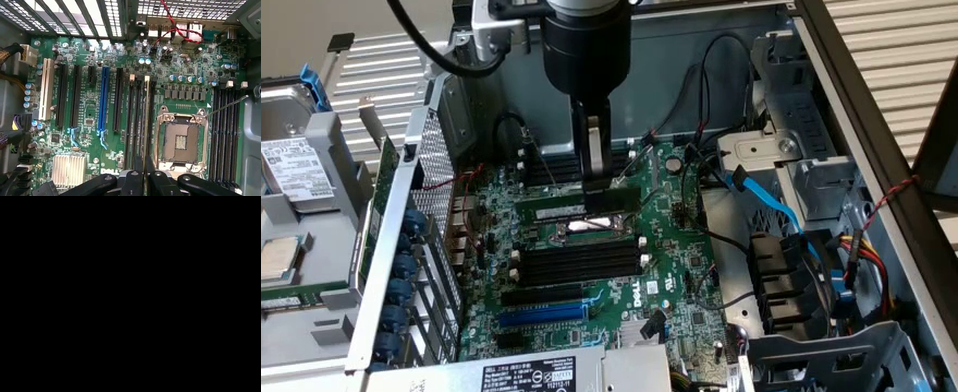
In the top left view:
Operator: How far into the scene is the square metal processor socket at pixel column 179, row 141, counting from the camera? (in centimeters)
Robot: 23.4cm
Operator: How far into the scene is the point at column 31, row 176, counting from the camera? (in centimeters)
Robot: 23.1cm
Operator: How far into the scene is the point at column 148, row 53, counting from the camera? (in centimeters)
Robot: 23.8cm
Operator: How far into the scene is the point at column 193, row 49, counting from the camera? (in centimeters)
Robot: 23.8cm
